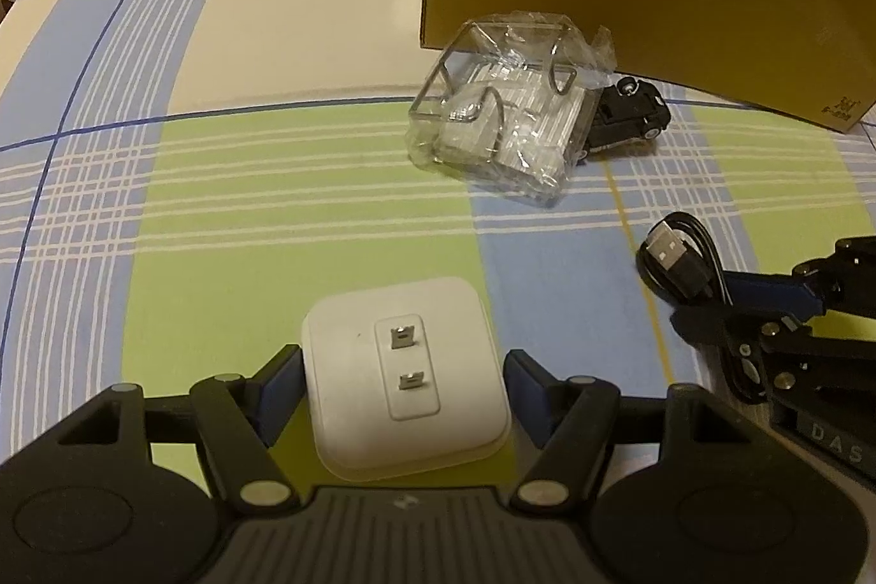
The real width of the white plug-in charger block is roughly 5.6 cm.
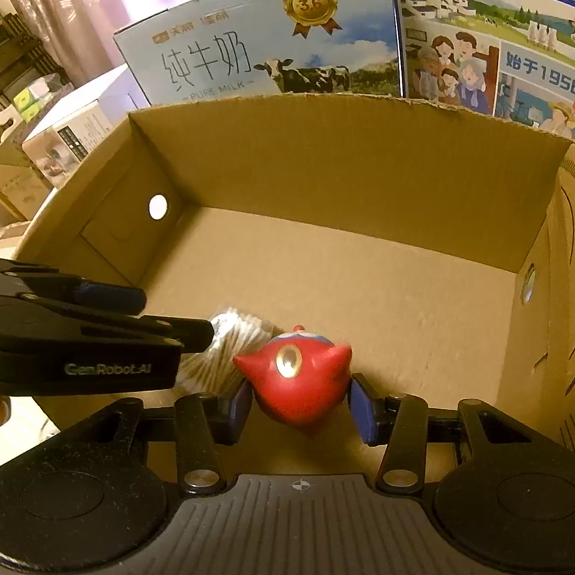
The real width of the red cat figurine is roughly 4.0 cm.
